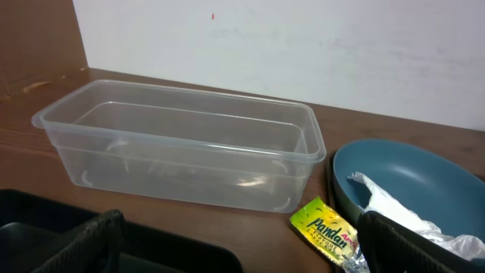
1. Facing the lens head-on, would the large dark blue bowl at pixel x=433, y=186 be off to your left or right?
Left.
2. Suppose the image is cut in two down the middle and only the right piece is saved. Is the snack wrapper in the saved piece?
Yes.
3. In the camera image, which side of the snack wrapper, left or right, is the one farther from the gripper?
Right.
